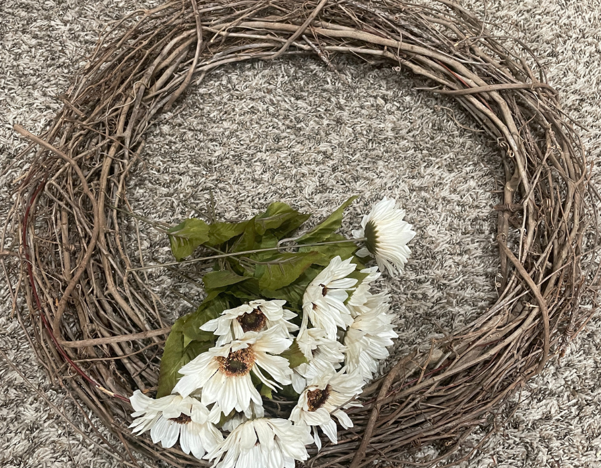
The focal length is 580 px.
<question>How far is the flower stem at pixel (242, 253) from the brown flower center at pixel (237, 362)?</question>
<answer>Approx. 10.4 cm</answer>
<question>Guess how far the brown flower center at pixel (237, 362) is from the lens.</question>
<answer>Approx. 51.6 cm</answer>
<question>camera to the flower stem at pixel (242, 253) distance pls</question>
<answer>Approx. 55.7 cm</answer>
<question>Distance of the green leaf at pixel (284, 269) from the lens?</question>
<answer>Approx. 54.5 cm</answer>
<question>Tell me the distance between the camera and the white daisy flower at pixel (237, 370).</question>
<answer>Approx. 51.7 cm</answer>
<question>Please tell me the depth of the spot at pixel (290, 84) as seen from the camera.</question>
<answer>Approx. 70.3 cm</answer>
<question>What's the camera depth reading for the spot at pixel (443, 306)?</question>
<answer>Approx. 69.7 cm</answer>
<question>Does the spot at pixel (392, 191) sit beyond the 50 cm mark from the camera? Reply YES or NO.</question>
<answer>YES</answer>
